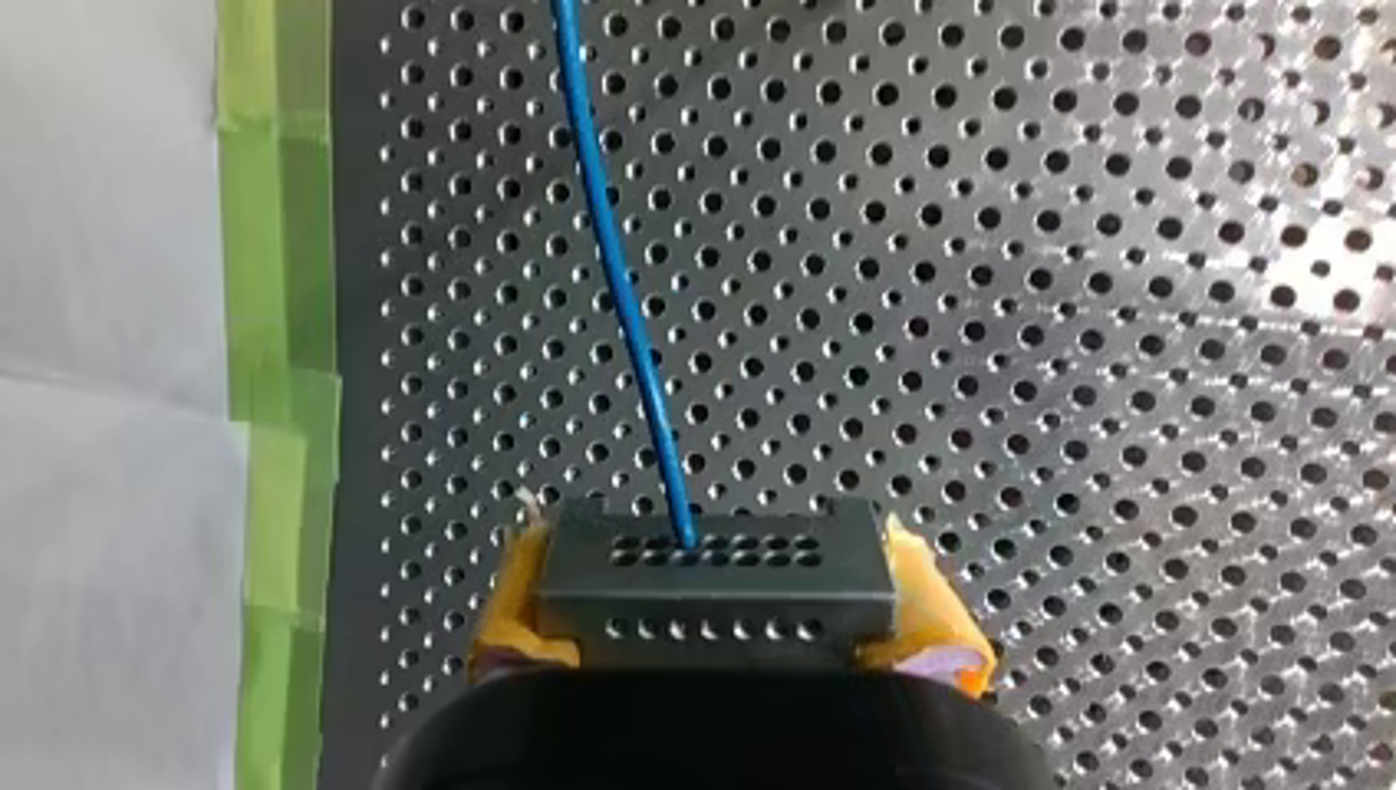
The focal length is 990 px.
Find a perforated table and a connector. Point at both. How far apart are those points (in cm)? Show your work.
Perforated table: pixel (1019, 297), depth ≈ 35.8 cm
Connector: pixel (709, 571), depth ≈ 11.4 cm
Gap across the image ≈ 12.9 cm
Depth gap = 35.8 − 11.4 = 24.4 cm
Straight-line distance = √(gap across the image² + depth gap²) = √(12.9² + 24.4²) = 27.6 cm
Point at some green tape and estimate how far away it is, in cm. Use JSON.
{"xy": [281, 248], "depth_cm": 40.8}
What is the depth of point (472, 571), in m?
0.419
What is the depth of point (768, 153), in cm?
36.7
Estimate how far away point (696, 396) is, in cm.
38.7
